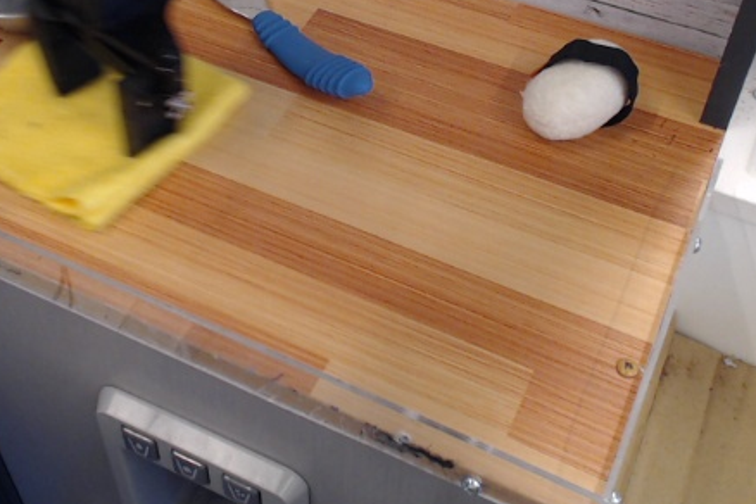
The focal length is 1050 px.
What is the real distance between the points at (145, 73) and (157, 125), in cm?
4.1
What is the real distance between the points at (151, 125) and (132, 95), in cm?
3.4
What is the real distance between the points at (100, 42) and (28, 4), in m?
0.040
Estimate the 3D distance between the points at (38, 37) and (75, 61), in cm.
2.6
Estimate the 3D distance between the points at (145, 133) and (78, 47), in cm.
6.6
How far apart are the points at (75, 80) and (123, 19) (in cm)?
7.6
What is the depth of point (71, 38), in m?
0.486
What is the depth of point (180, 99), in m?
0.440
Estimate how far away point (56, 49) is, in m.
0.481
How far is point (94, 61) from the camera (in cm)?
50.5
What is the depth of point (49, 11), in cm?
46.6
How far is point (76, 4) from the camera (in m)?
0.437
